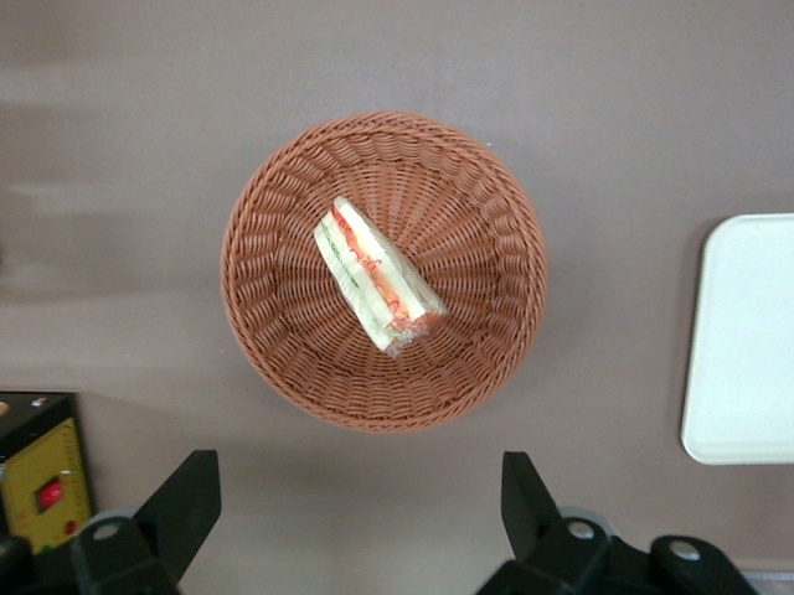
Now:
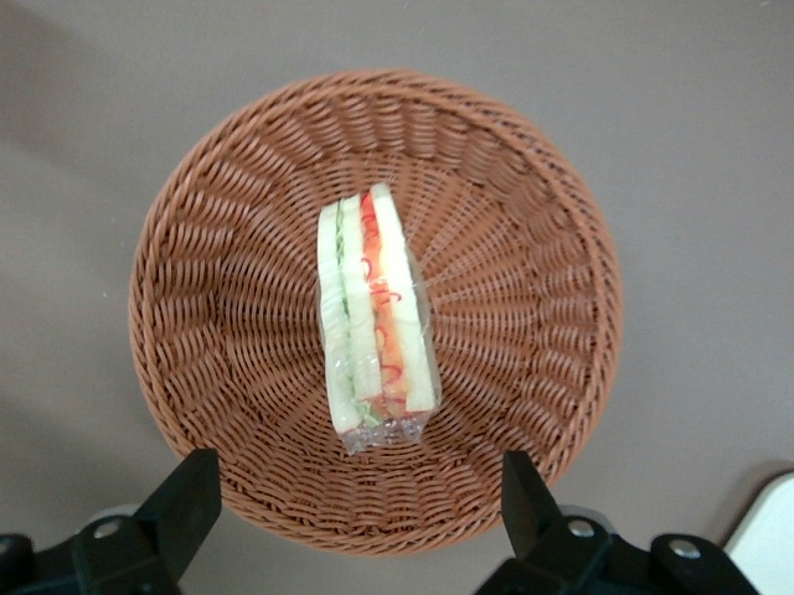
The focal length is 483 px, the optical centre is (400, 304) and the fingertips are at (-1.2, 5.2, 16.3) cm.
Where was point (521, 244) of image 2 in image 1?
[473, 206]
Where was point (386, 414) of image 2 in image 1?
[403, 328]
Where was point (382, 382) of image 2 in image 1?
[391, 313]
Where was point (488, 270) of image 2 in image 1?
[454, 227]
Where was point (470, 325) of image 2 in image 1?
[450, 268]
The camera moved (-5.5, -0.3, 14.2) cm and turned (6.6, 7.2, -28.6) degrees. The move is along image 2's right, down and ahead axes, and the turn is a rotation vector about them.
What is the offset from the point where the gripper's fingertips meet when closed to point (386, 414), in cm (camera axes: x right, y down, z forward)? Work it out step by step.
Same point in image 1: (403, 328)
Lens distortion: small
With the camera's turn undone = (403, 328) rotated by (-6.6, -7.2, 28.6) degrees = (318, 366)
Disparity in x = 318 - 386 = -68 px
Pixels from centre = 318 - 400 = -82 px
Depth = (focal length * move right - pixels from centre * move ahead) / disparity = (483 * (-5.5) - (-82) * 14.2) / (-68) = (-2656.5 - (-1164.4)) / (-68) = -1492.1 / (-68) = 21.9 cm
Right of the camera = (x - centre x) * depth / focal length = (386 - 400) * 21.9 / 483 = -0.6 cm
Down from the camera = (y - centre y) * depth / focal length = (414 - 304) * 21.9 / 483 = 5.0 cm
Offset = (right, down, depth) - fingertips = (-0.6, 5.0, 21.9) - (-1.2, 5.2, 16.3) = (0.6, -0.2, 5.6) cm
Would closing now pinch that exact spot? no
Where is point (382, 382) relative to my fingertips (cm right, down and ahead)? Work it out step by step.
Same point in image 1: (391, 313)
Lens distortion: small
With the camera's turn undone = (391, 313) rotated by (-6.6, -7.2, 28.6) degrees = (315, 347)
Disparity in x = 315 - 382 = -67 px
Pixels from centre = 315 - 400 = -85 px
Depth = (focal length * move right - pixels from centre * move ahead) / disparity = (483 * (-5.5) - (-85) * 14.2) / (-67) = (-2656.5 - (-1207)) / (-67) = -1449.5 / (-67) = 21.6 cm
Right of the camera = (x - centre x) * depth / focal length = (382 - 400) * 21.6 / 483 = -0.8 cm
Down from the camera = (y - centre y) * depth / focal length = (382 - 304) * 21.6 / 483 = 3.5 cm
Offset = (right, down, depth) - fingertips = (-0.8, 3.5, 21.6) - (-1.2, 5.2, 16.3) = (0.4, -1.7, 5.3) cm
Would closing now pinch that exact spot? no
